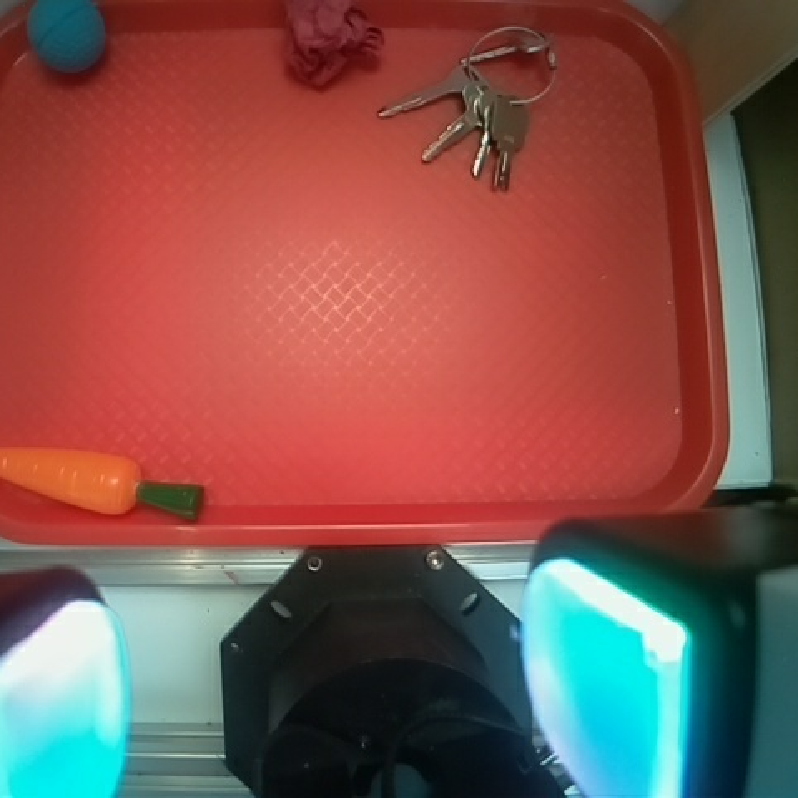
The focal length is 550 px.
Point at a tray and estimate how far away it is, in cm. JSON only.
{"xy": [325, 300], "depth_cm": 29.8}
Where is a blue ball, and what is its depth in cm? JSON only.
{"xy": [68, 34], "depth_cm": 28.3}
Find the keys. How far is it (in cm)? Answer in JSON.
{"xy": [477, 110], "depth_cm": 30.1}
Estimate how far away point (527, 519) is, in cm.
28.0
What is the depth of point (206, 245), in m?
0.300
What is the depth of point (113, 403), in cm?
29.4
